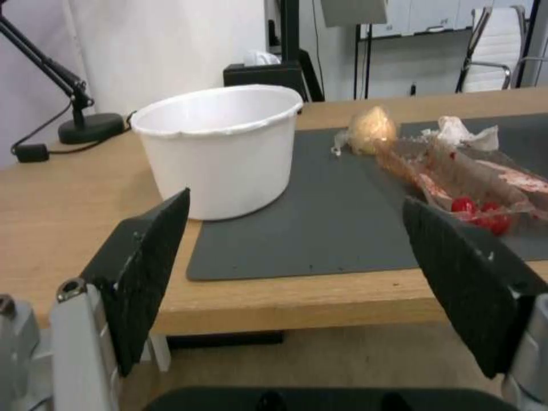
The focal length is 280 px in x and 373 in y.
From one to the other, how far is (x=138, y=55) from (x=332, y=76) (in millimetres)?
2487

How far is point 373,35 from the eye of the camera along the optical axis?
2.65m

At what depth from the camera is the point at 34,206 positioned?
412mm

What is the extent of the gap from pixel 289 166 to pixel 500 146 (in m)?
0.39

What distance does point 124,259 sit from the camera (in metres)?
0.08

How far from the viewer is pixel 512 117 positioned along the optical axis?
0.60 m

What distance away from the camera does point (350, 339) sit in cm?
121.2

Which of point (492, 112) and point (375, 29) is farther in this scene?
point (375, 29)

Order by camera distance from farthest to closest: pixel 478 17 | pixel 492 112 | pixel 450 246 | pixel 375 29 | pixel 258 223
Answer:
1. pixel 375 29
2. pixel 478 17
3. pixel 492 112
4. pixel 258 223
5. pixel 450 246

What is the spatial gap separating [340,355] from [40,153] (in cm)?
110.9

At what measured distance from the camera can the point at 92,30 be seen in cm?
78.6

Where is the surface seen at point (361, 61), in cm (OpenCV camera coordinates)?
(91.3, -111.9, 288.0)

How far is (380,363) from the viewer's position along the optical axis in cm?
112.4

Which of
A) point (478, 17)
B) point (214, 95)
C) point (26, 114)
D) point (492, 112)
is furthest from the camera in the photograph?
point (478, 17)

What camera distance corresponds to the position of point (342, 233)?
0.31 meters

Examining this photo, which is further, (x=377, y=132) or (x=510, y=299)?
(x=377, y=132)

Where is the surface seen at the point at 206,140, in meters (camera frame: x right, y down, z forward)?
(-0.070, -0.051, 0.291)

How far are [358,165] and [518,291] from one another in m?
0.39

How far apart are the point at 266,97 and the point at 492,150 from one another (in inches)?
14.77

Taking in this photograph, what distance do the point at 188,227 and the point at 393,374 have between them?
3.484 ft

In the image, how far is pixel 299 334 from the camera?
1.25 metres

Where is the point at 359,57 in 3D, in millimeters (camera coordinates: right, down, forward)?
(888, -1142, 2859)

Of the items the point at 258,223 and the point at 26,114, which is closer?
the point at 258,223
